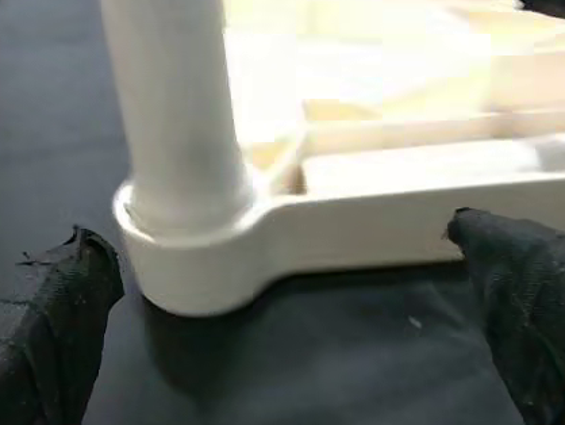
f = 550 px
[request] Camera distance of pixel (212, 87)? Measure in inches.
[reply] ~6.3in
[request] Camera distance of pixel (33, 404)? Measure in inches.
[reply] ~2.7in
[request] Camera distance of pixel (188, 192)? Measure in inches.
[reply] ~6.8in
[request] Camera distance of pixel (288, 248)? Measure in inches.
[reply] ~7.7in
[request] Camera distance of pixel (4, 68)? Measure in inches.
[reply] ~16.0in
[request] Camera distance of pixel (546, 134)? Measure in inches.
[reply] ~9.2in
